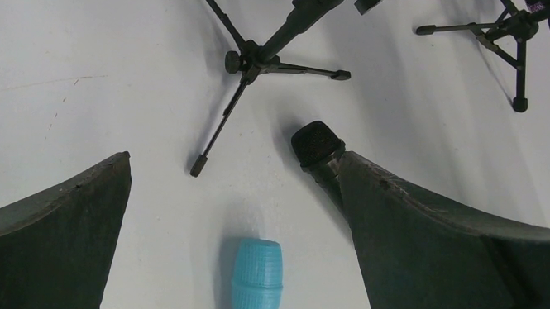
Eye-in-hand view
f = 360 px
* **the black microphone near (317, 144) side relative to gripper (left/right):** Right.
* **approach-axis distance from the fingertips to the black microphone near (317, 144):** 0.119 metres.
